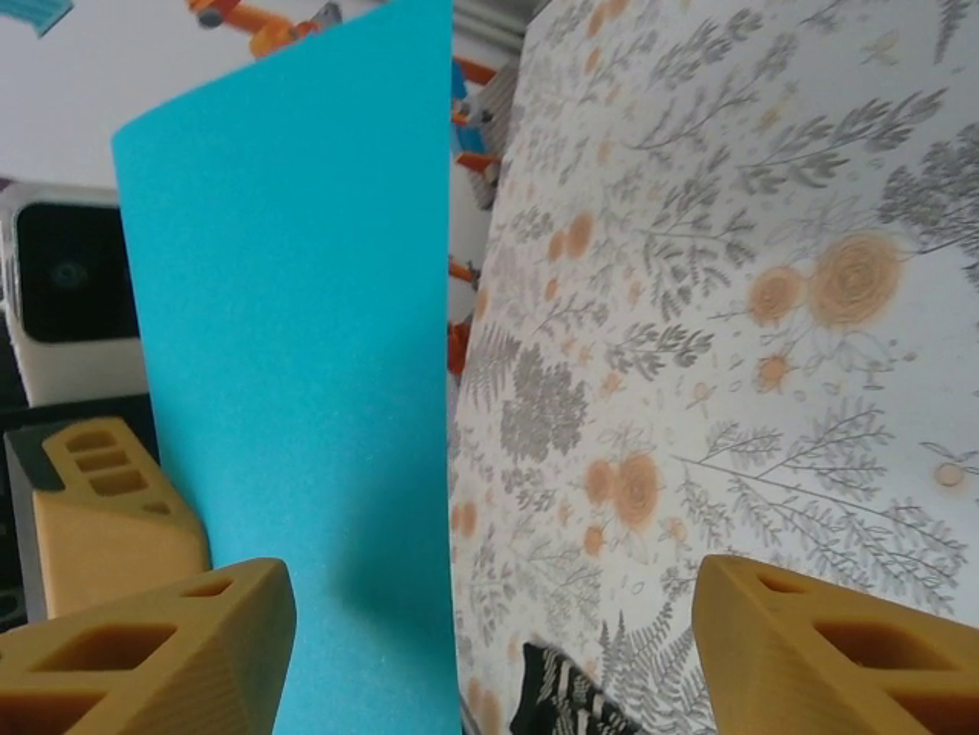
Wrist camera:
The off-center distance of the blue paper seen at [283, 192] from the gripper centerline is 1.5 inches to the left.
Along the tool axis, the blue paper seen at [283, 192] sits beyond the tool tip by 1.6 inches.
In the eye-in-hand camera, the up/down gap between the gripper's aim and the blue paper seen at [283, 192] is 2.1 inches up.
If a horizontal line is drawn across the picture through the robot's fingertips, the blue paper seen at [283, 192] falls above it.
